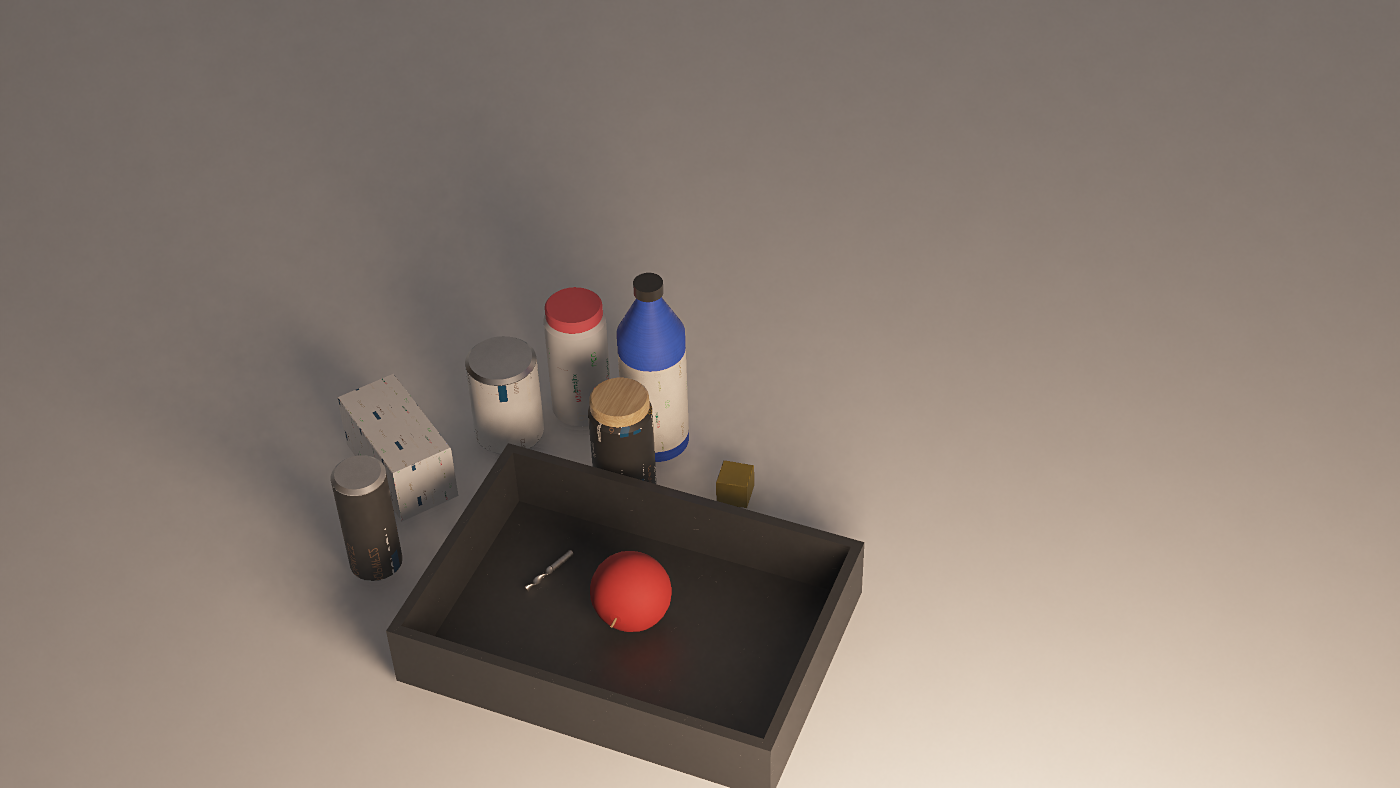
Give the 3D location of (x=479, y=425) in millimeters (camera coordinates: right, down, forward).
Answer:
(-232, 33, 2058)

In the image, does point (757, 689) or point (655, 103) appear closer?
point (757, 689)

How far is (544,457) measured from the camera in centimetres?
196.8

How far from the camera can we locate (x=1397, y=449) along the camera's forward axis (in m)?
2.053

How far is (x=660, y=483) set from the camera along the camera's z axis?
2.042 metres

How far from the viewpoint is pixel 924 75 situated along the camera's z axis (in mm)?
2556

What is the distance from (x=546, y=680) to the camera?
5.796 ft

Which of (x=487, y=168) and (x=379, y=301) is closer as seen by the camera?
(x=379, y=301)

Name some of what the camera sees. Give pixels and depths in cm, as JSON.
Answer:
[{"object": "cube", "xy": [735, 483], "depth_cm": 199.5}]

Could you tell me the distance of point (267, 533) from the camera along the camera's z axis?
6.574 ft

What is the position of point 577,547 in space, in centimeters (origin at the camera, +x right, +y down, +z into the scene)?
(-12.4, 15.5, 197.7)

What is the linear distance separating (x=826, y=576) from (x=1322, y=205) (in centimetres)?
85.8

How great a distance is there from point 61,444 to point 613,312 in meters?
0.621

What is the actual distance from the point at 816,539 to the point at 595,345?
12.74 inches

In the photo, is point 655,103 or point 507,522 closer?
point 507,522

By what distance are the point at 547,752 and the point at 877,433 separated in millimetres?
523

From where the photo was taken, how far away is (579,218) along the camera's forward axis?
235.9 cm

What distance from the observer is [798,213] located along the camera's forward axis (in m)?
2.357
